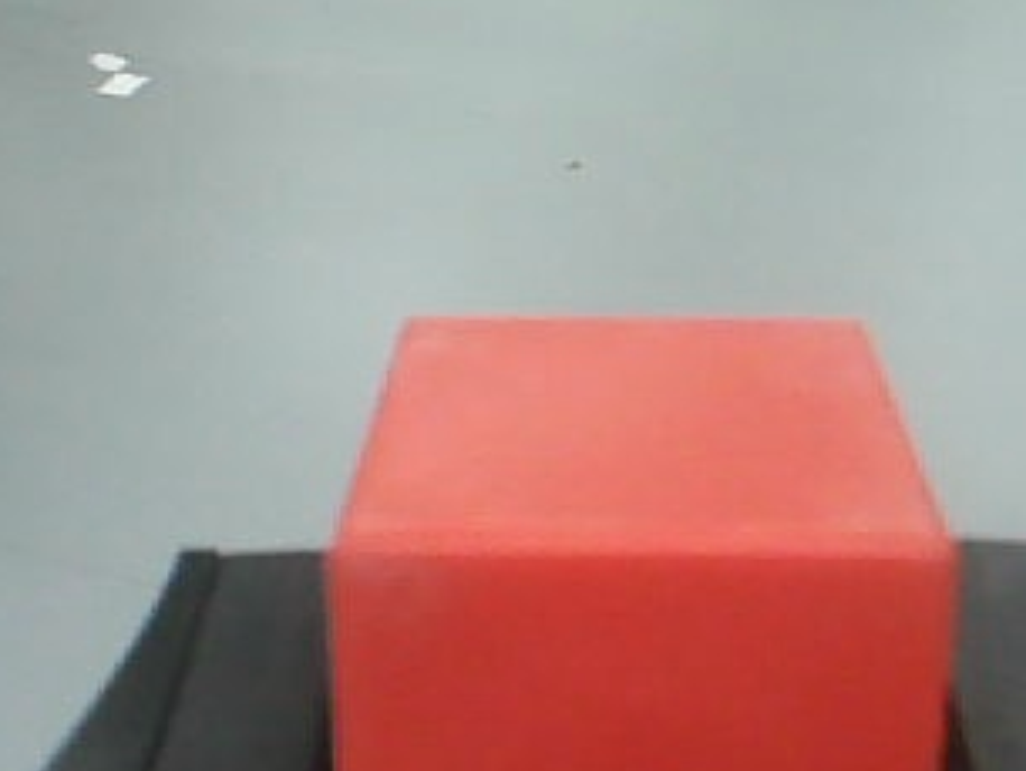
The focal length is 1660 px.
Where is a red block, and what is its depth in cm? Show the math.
Position in the image: (644, 557)
Opposite edges: (334, 683), (946, 683)
Apparent span = 946 - 334 = 612 px
Actual span ≈ 3.2 cm
Depth = focal length * actual span / apparent span = 1660 * 3.2 / 612 = 8.7 cm
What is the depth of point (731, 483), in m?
0.090
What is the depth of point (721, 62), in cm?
248.3
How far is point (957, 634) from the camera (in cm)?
10.0
